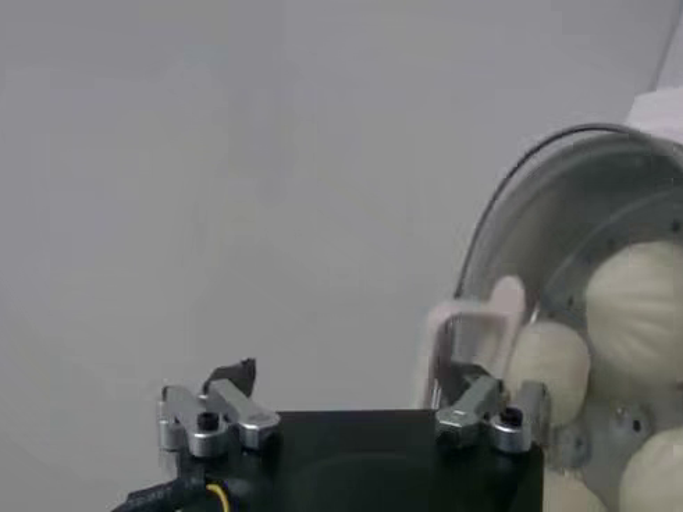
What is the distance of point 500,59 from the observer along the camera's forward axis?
523mm

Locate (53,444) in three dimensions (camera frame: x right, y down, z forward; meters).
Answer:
(-0.370, 0.242, 0.563)

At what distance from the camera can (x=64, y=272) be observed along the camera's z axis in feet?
1.742

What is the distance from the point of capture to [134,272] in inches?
20.98

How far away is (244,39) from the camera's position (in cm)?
49.5

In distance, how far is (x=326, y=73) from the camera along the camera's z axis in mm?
508

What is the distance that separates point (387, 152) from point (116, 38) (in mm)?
327

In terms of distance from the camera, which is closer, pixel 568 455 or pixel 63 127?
pixel 568 455

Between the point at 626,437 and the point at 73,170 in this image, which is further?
the point at 73,170

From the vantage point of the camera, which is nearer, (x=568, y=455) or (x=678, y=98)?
(x=678, y=98)

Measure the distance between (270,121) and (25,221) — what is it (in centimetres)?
31.4

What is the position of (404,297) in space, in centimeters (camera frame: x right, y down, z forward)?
(7.5, 5.0, 56.0)

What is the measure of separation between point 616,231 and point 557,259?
46mm

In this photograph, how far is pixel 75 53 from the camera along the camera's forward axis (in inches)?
19.44

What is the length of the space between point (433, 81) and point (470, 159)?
0.322 ft

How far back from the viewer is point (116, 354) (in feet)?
1.800

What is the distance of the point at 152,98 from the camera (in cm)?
50.4
